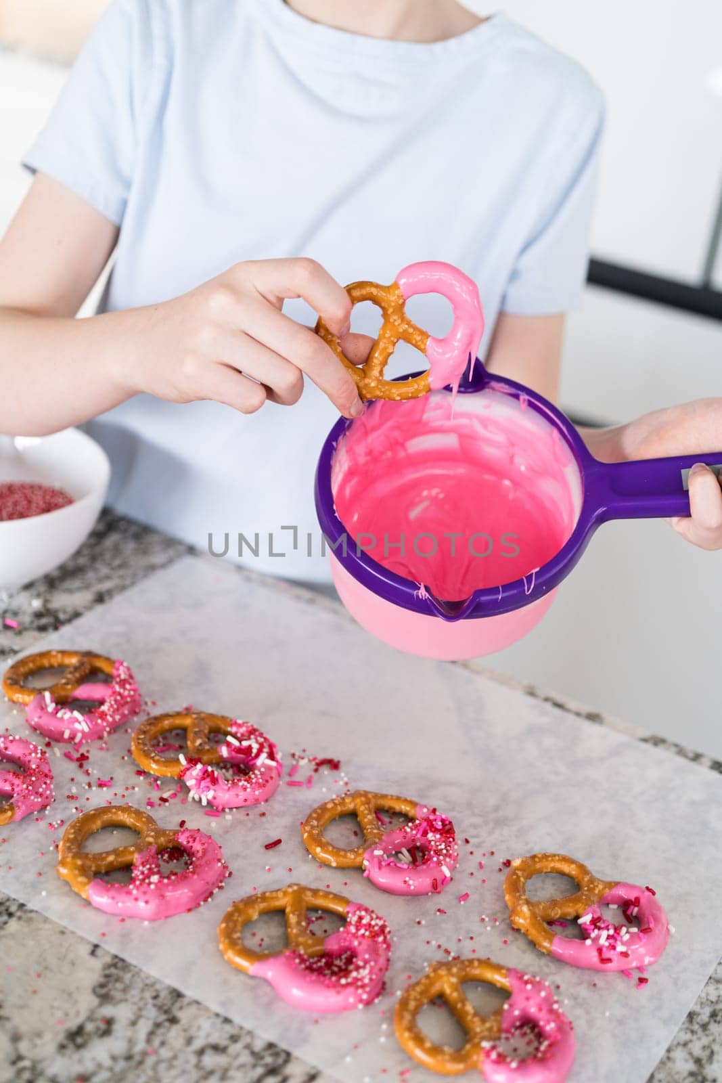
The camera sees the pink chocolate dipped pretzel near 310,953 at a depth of 67.2 centimeters.
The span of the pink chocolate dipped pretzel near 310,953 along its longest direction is 7.0 centimeters.
